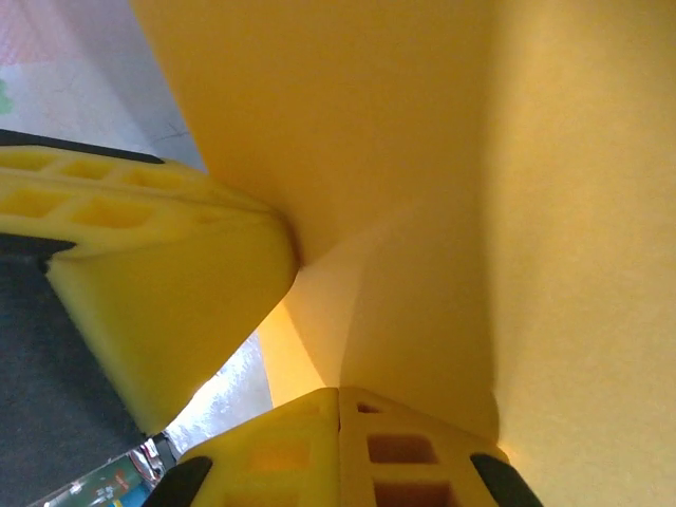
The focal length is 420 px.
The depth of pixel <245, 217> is 0.07 metres.
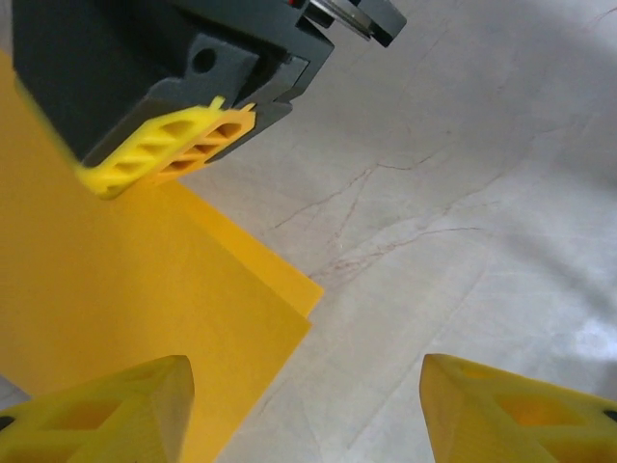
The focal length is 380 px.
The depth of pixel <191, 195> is 0.16 metres.
